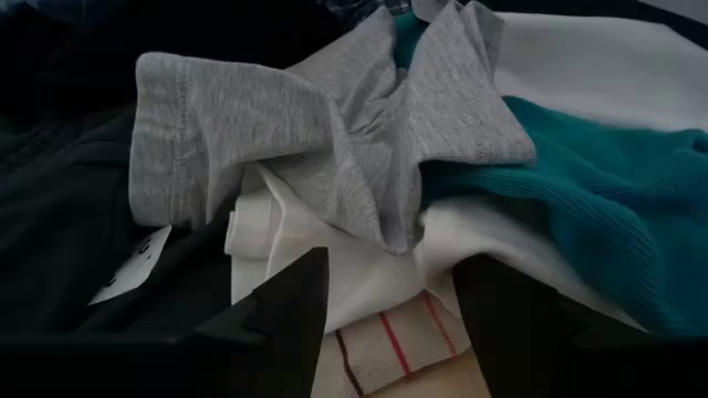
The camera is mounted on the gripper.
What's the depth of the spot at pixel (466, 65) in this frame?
The spot at pixel (466, 65) sits about 11.7 centimetres away.
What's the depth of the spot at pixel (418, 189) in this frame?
The spot at pixel (418, 189) sits about 10.3 centimetres away.
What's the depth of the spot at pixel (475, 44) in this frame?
The spot at pixel (475, 44) sits about 13.0 centimetres away.
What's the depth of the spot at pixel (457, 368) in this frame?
The spot at pixel (457, 368) sits about 14.1 centimetres away.
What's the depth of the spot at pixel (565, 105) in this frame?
The spot at pixel (565, 105) sits about 14.9 centimetres away.
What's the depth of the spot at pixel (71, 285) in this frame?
The spot at pixel (71, 285) sits about 14.3 centimetres away.
